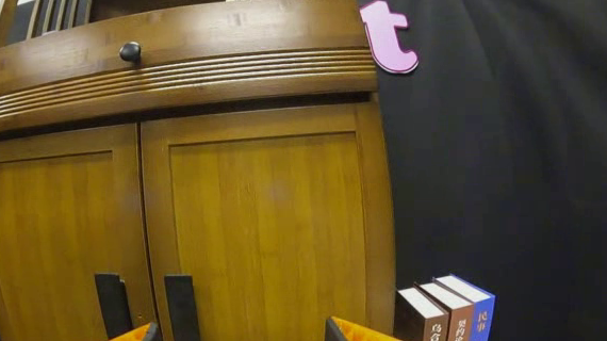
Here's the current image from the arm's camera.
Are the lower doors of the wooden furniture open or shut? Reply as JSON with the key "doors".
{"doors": "shut"}
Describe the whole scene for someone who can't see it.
A brown wooden cabinet with two doors fills the left side of the view, beside a dark cloth backdrop. A few books stand near the bottom right, and a pink letter hangs on the cloth above. Orange and black gripper tips show at the bottom edge.
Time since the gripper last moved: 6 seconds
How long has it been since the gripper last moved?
6 seconds
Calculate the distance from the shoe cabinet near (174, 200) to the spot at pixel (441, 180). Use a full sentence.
Taking depth into account, the shoe cabinet near (174, 200) and the spot at pixel (441, 180) are 77.7 cm apart.
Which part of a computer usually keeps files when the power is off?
The storage drive
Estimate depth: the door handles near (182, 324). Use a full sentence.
Measured from the camera, the door handles near (182, 324) is 33.5 cm away.
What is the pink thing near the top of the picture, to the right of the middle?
It is a pink cutout shaped like a lowercase letter t.
